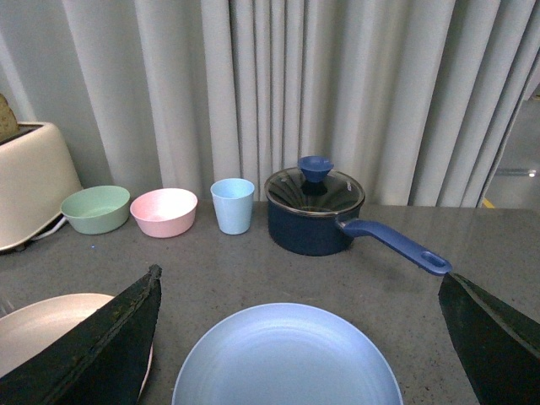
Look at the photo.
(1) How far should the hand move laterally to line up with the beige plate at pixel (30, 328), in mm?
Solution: left: 298
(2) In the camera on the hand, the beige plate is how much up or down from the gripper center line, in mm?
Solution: down: 259
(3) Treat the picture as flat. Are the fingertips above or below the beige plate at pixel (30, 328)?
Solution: above
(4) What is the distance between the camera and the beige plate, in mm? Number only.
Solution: 402
